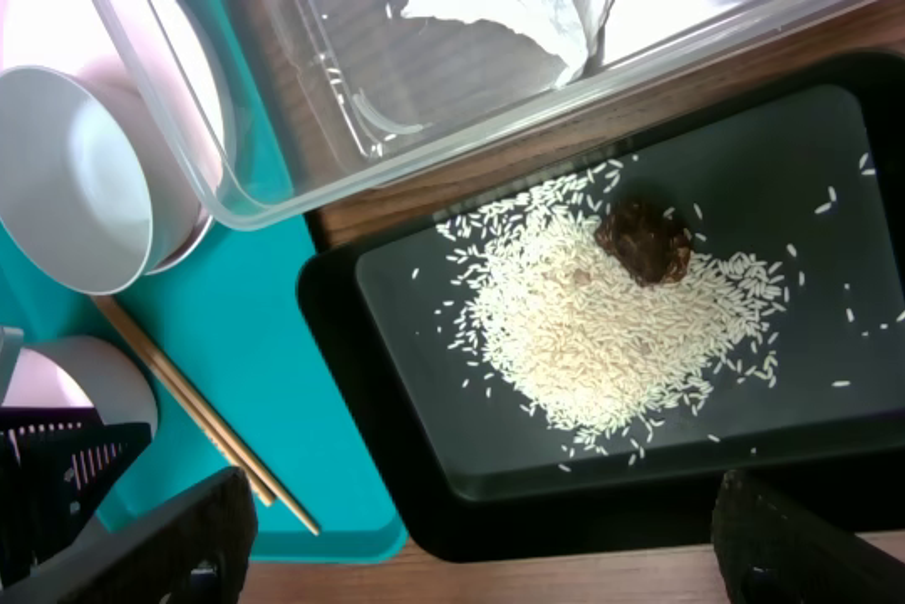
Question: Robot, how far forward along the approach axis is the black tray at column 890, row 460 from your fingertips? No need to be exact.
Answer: 12 cm.

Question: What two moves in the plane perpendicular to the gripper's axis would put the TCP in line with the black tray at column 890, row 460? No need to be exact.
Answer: 19 cm right / 10 cm down.

